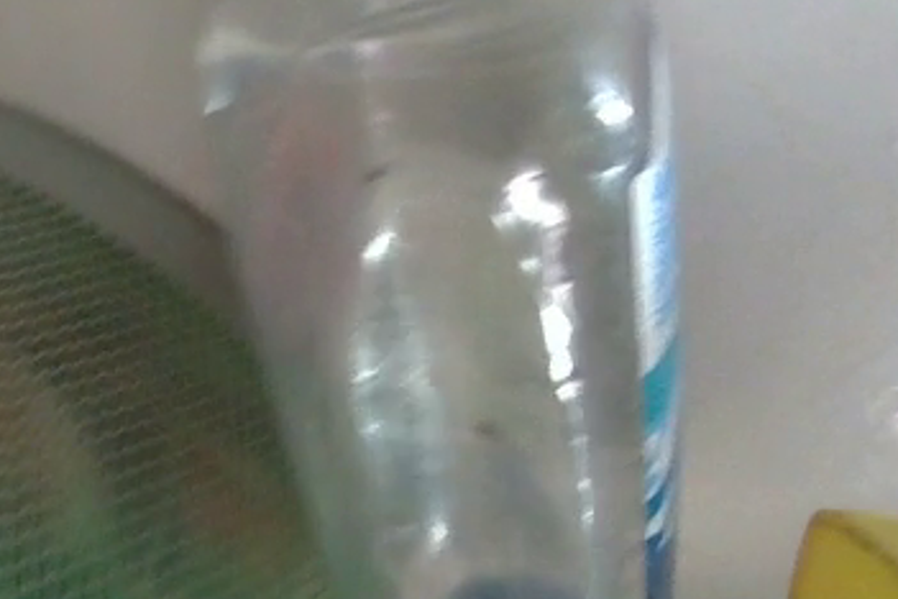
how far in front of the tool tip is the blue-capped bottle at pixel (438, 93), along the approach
2.3 centimeters forward.
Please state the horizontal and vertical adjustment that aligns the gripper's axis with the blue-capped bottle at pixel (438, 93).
1.1 centimeters right and 3.8 centimeters up.
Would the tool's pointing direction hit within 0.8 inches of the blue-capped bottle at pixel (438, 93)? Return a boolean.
False
